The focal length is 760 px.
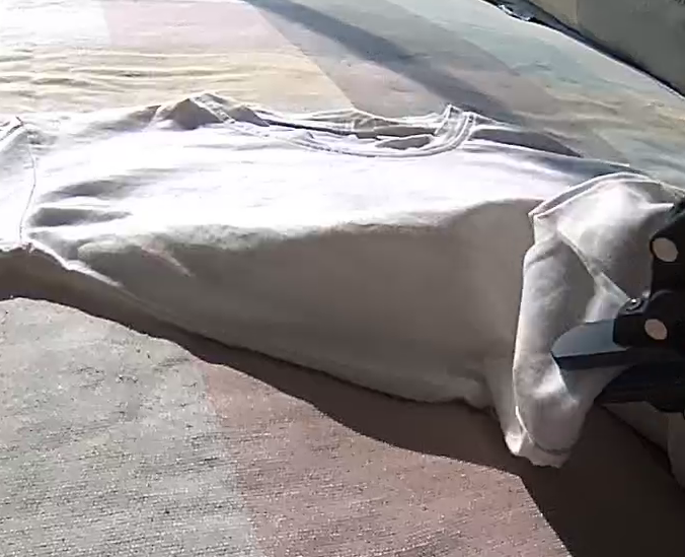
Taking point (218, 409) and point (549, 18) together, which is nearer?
point (218, 409)

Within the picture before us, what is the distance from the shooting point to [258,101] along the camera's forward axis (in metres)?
0.55

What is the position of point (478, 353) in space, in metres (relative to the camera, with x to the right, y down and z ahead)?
(0.051, 0.027, 0.279)

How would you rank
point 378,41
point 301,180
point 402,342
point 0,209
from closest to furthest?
point 402,342
point 0,209
point 301,180
point 378,41

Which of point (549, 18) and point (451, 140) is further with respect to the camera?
point (549, 18)

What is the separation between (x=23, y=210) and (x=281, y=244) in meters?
0.15

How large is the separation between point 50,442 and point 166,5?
677 mm

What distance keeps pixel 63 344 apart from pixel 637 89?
82.2 centimetres

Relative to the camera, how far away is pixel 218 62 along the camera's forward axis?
2.030 feet

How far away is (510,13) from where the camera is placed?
1.22m

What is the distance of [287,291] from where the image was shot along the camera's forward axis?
0.938 ft

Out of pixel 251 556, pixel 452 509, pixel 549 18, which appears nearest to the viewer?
pixel 251 556

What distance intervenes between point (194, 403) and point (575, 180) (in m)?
0.37

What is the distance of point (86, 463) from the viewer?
22.7cm

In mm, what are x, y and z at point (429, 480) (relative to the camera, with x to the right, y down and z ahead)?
(30, 67, 247)

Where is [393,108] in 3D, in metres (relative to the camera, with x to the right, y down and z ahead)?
(0.040, -0.134, 0.579)

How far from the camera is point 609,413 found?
0.30 m

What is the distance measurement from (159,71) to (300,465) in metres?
0.43

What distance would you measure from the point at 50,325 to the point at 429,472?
156 mm

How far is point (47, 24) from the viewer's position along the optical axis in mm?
666

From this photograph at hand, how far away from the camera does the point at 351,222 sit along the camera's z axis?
28.4 cm

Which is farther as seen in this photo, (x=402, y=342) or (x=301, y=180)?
(x=301, y=180)

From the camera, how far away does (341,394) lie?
0.916 ft
